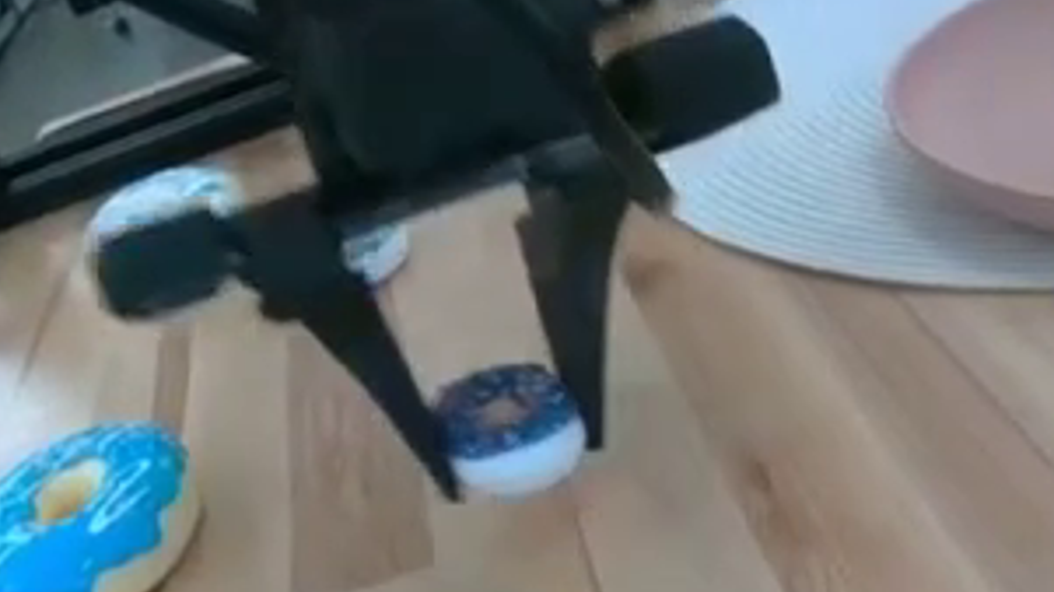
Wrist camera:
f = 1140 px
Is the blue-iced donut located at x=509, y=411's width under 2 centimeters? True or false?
false

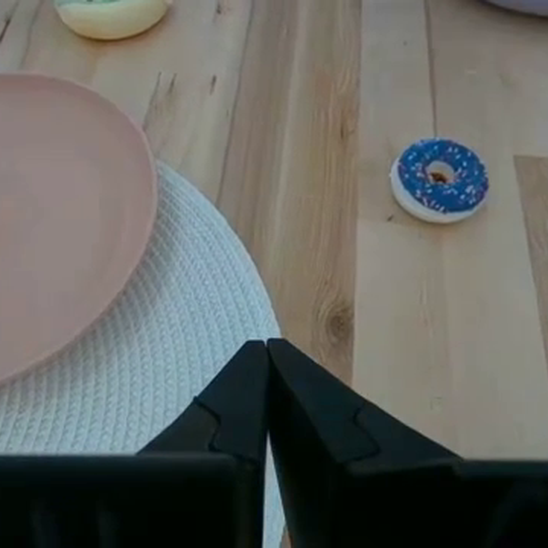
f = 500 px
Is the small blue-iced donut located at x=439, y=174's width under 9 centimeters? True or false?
true

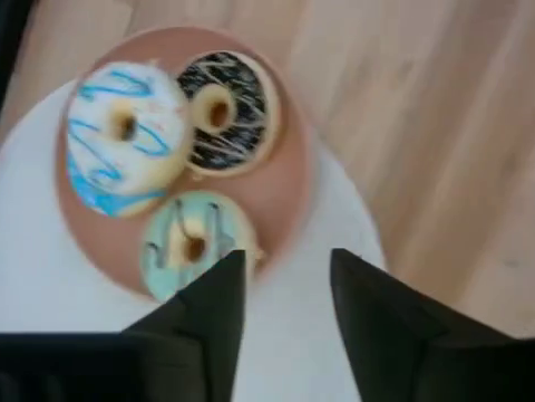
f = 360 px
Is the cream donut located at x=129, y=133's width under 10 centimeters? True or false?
true

